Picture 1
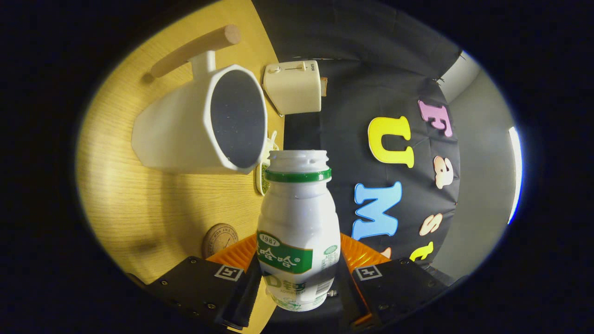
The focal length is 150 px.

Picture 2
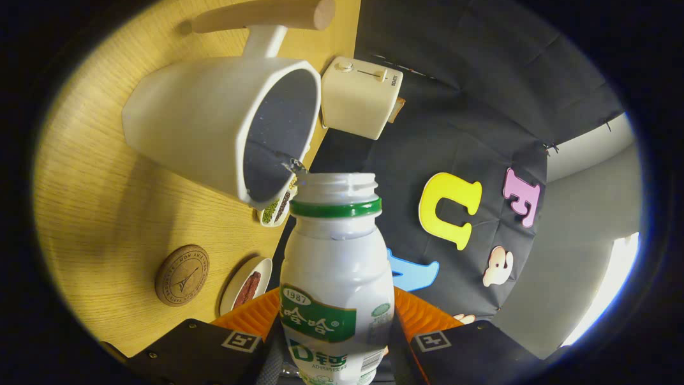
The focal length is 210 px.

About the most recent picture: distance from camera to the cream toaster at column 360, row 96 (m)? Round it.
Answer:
0.37 meters
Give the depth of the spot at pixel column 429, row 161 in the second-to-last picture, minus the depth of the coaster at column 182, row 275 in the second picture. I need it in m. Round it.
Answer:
0.55 meters
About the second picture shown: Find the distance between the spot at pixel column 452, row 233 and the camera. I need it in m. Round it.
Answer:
0.77 meters
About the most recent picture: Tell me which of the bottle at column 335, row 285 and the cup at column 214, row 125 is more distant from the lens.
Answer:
the bottle
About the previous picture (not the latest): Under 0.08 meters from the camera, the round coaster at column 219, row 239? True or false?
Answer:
false
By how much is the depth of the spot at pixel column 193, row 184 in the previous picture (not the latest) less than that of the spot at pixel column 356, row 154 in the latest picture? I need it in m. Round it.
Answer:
0.64 meters
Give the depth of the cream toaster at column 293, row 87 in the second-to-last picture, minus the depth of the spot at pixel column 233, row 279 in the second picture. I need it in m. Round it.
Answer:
0.07 meters
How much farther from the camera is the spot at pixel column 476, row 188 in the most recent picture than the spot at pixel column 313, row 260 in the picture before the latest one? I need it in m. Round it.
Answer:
0.74 meters
